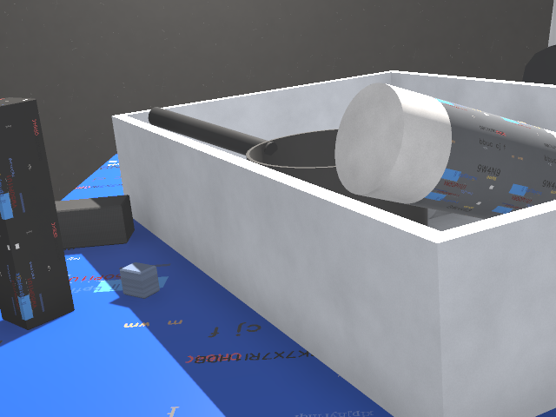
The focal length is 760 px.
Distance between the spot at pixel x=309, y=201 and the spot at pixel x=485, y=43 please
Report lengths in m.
About 3.095 metres apart.
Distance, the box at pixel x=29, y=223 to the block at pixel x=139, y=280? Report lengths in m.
Looks like 0.105 metres.
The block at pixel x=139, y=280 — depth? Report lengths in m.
That's 0.652 metres.
